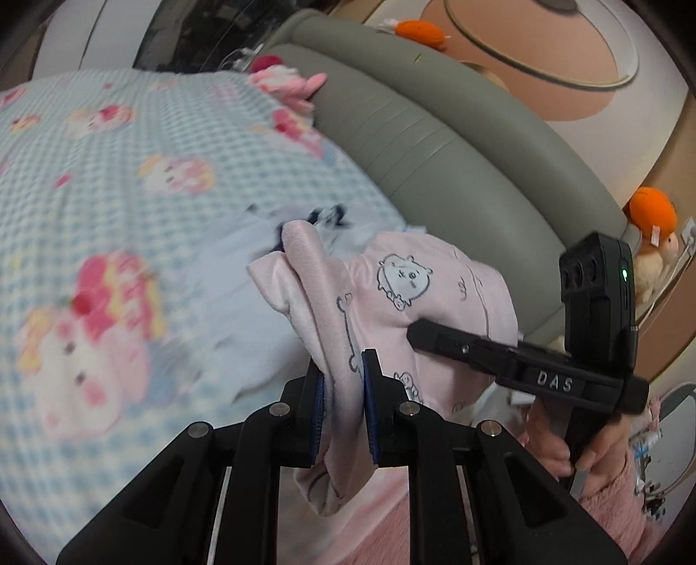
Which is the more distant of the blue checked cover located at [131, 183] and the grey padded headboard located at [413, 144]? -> the grey padded headboard
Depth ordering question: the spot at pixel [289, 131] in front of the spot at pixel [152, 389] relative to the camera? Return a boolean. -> false
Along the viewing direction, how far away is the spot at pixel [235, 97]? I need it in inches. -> approximately 22.4 inches
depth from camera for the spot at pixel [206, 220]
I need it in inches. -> approximately 14.0 inches
